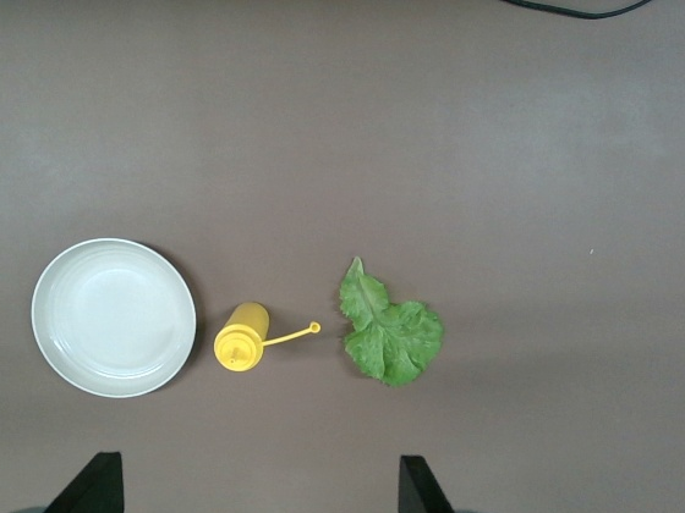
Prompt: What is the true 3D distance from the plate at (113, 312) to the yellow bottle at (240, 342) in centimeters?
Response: ~22.6 cm

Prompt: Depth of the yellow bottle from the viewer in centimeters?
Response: ~45.0 cm

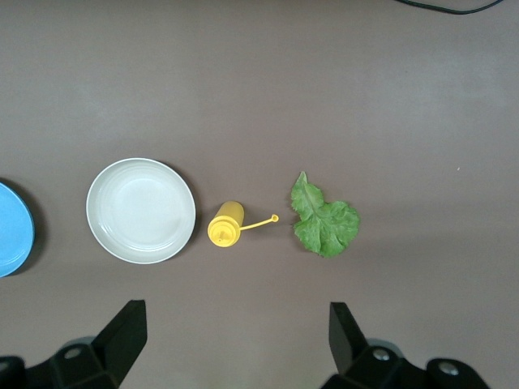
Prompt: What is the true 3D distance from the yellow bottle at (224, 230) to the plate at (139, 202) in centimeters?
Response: ~22.6 cm

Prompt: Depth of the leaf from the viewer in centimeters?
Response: ~58.8 cm

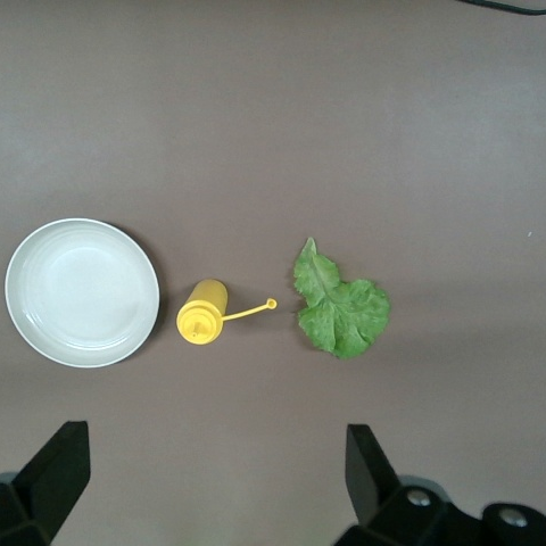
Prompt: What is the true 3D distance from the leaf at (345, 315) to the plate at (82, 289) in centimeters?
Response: ~35.2 cm

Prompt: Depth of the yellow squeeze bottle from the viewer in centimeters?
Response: ~44.5 cm

